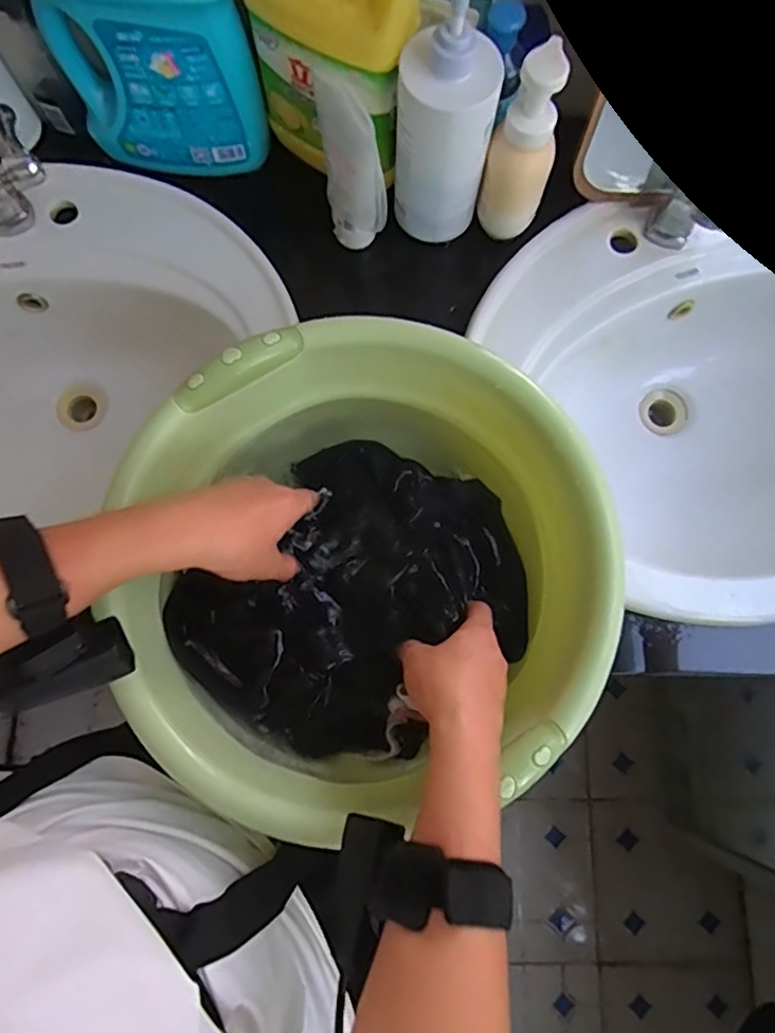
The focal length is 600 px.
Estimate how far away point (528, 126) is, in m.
0.52
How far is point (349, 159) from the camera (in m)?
0.53
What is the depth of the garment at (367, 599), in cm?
47.4
